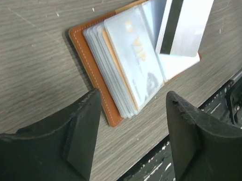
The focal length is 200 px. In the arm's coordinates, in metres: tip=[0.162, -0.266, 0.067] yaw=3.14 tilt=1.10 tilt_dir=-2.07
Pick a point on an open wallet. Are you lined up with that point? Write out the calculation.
Open wallet: at (90, 62)
Going straight down, the gripper lands at: (93, 90)
Error right in the picture ≈ -0.010 m
Error up in the picture ≈ 0.026 m
Picture right, in the arm's axes = (cos(yaw), sin(yaw)) = (cos(3.14), sin(3.14)) = (-1.000, 0.002)
Picture up, in the arm's axes = (-sin(yaw), cos(yaw)) = (-0.002, -1.000)
Move = error right × picture right + error up × picture up = -0.010 × (-1.000, 0.002) + 0.026 × (-0.002, -1.000) = (0.010, -0.026) m
Goal = tip + move = (0.162, -0.266) + (0.010, -0.026) = (0.172, -0.292) m
Length of the move = √(0.010² + (-0.026)²) = 0.028 m
Lined up (within 0.02 m)? 0.028 ≥ 0.02, so no
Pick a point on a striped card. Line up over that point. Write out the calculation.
Striped card: at (188, 18)
Going straight down, the gripper lands at: (93, 90)
Error right in the picture ≈ 0.092 m
Error up in the picture ≈ 0.077 m
Picture right, in the arm's axes = (cos(yaw), sin(yaw)) = (cos(3.14), sin(3.14)) = (-1.000, 0.002)
Picture up, in the arm's axes = (-sin(yaw), cos(yaw)) = (-0.002, -1.000)
Move = error right × picture right + error up × picture up = 0.092 × (-1.000, 0.002) + 0.077 × (-0.002, -1.000) = (-0.092, -0.077) m
Goal = tip + move = (0.162, -0.266) + (-0.092, -0.077) = (0.070, -0.343) m
Length of the move = √((-0.092)² + (-0.077)²) = 0.120 m
Lined up before moving (within 0.02 m)? 0.120 ≥ 0.02, so no
